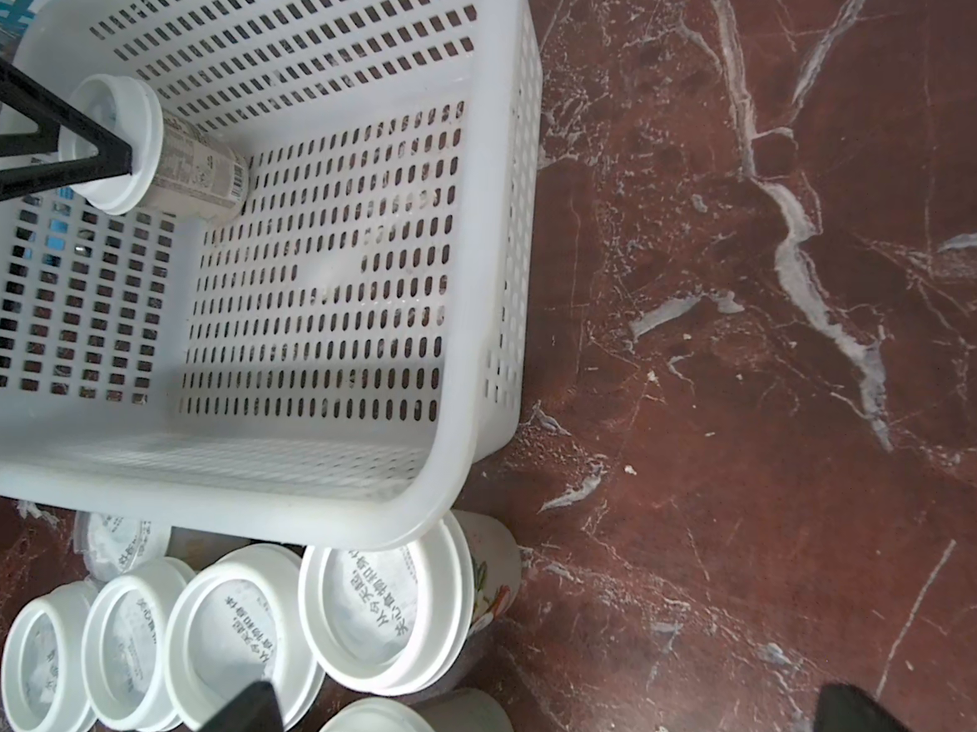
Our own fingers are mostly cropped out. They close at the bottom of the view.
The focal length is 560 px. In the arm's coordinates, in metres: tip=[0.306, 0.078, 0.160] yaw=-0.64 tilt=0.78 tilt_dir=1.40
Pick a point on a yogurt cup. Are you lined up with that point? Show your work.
Yogurt cup: at (394, 608)
Where the gripper would land if it went straight down: (698, 606)
Error right in the picture ≈ -0.104 m
Error up in the picture ≈ 0.000 m
Picture right, in the arm's axes = (cos(yaw), sin(yaw)) = (cos(-0.64), sin(-0.64)) = (0.802, -0.597)
Picture up, in the arm's axes = (-sin(yaw), cos(yaw)) = (0.597, 0.802)
Move = error right × picture right + error up × picture up = -0.104 × (0.802, -0.597) + 0.000 × (0.597, 0.802) = (-0.083, 0.062) m
Goal = tip + move = (0.306, 0.078) + (-0.083, 0.062) = (0.223, 0.140) m
Distance to move = √((-0.083)² + 0.062²) = 0.104 m
Lined up (within 0.02 m)? 0.104 ≥ 0.02, so no
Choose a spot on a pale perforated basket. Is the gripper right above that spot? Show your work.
Pale perforated basket: at (261, 376)
Where the gripper would land if it went straight down: (698, 606)
Error right in the picture ≈ -0.261 m
Error up in the picture ≈ 0.114 m
Picture right, in the arm's axes = (cos(yaw), sin(yaw)) = (cos(-0.64), sin(-0.64)) = (0.802, -0.597)
Picture up, in the arm's axes = (-sin(yaw), cos(yaw)) = (0.597, 0.802)
Move = error right × picture right + error up × picture up = -0.261 × (0.802, -0.597) + 0.114 × (0.597, 0.802) = (-0.141, 0.247) m
Goal = tip + move = (0.306, 0.078) + (-0.141, 0.247) = (0.165, 0.325) m
Distance to move = √((-0.141)² + 0.247²) = 0.284 m
Lined up (within 0.02 m)? 0.284 ≥ 0.02, so no
